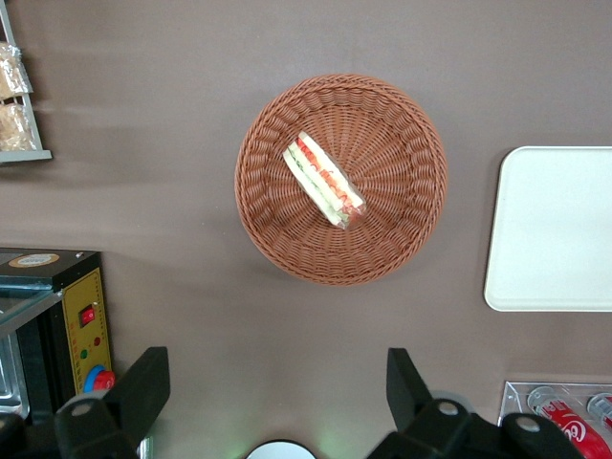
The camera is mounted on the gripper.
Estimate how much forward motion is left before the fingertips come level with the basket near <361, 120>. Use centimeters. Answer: 39.9
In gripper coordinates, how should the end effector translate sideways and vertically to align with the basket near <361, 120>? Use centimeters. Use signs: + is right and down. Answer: (9.1, -15.3)
